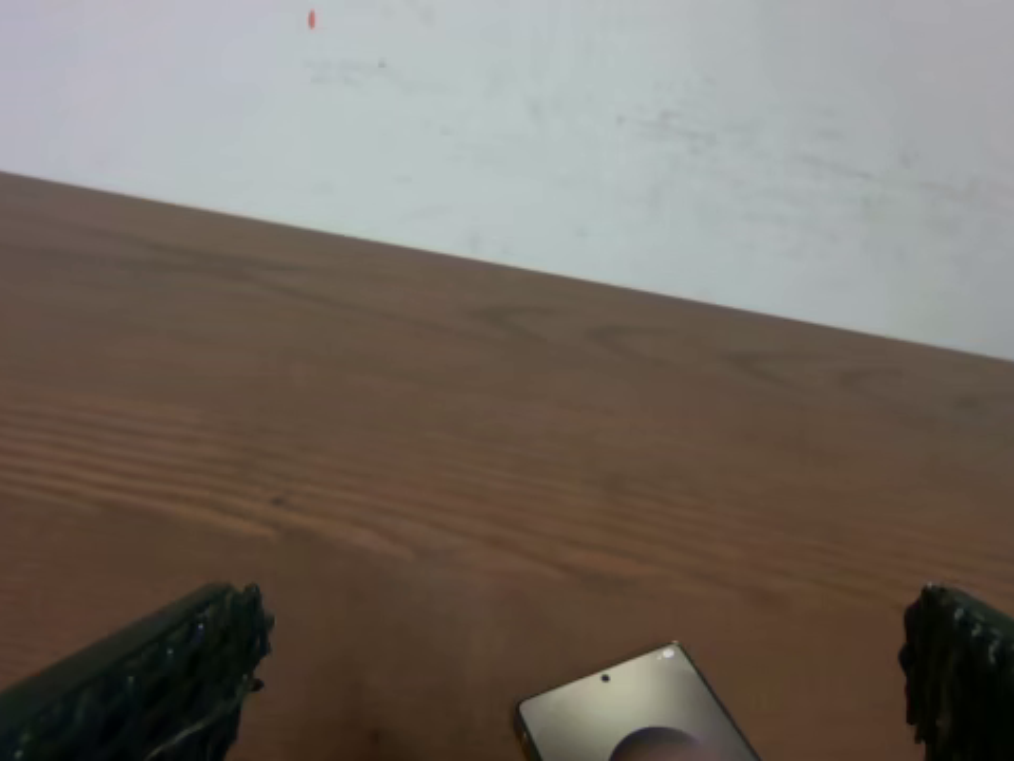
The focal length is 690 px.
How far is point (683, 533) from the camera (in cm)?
36.8
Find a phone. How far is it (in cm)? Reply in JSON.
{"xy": [639, 711], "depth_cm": 26.2}
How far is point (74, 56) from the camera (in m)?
0.533
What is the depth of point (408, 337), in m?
0.484
